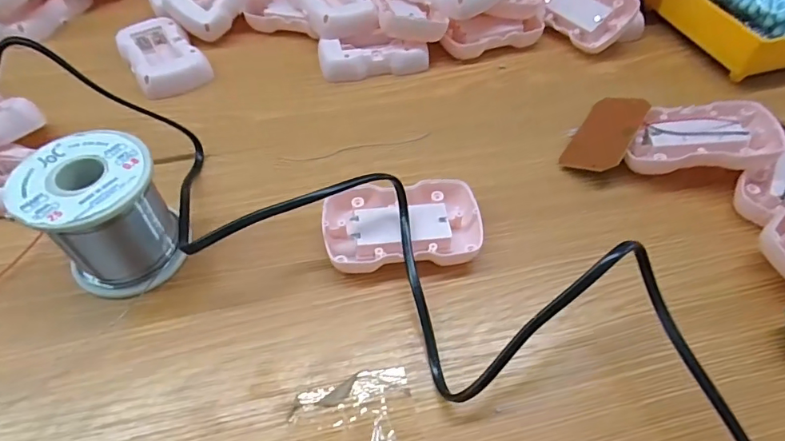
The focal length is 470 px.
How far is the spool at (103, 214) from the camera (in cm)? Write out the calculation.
Edge pixels: (61, 138), (129, 297)
Actual size ≈ 9.0 cm
Size in pixels = √((129 - 61)² + (297 - 138)²) = 173 px
Distance = focal length · actual size / size in pixels = 470 · 9.0 / 173 = 24.5 cm
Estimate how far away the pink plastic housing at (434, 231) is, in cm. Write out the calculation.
Edge pixels: (321, 232), (482, 218)
Actual size ≈ 9.4 cm
Size in pixels = √((482 - 321)² + (232 - 218)²) = 162 px
Distance = focal length · actual size / size in pixels = 470 · 9.4 / 162 = 27.3 cm
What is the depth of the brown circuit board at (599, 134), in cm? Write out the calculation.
Edge pixels: (559, 164), (650, 104)
Actual size ≈ 7.4 cm
Size in pixels = √((650 - 559)² + (164 - 104)²) = 109 px
Distance = focal length · actual size / size in pixels = 470 · 7.4 / 109 = 31.9 cm
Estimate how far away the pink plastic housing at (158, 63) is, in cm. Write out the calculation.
Edge pixels: (142, 21), (186, 92)
Actual size ≈ 6.6 cm
Size in pixels = √((186 - 142)² + (92 - 21)²) = 84 px
Distance = focal length · actual size / size in pixels = 470 · 6.6 / 84 = 36.9 cm
